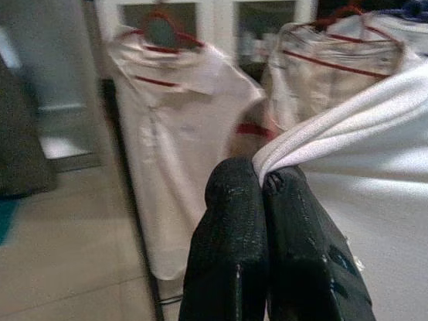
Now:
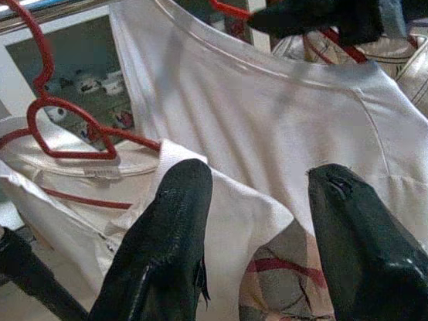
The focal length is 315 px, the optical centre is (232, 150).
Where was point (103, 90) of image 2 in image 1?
hidden
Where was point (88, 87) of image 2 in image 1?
hidden
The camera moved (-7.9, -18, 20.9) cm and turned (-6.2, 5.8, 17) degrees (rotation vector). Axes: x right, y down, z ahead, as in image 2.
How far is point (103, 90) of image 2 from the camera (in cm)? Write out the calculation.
Same point in image 1: hidden, so can't triangulate
Depth ≈ 84.3 cm
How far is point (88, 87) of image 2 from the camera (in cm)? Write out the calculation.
Same point in image 1: hidden, so can't triangulate
Depth ≈ 82.1 cm
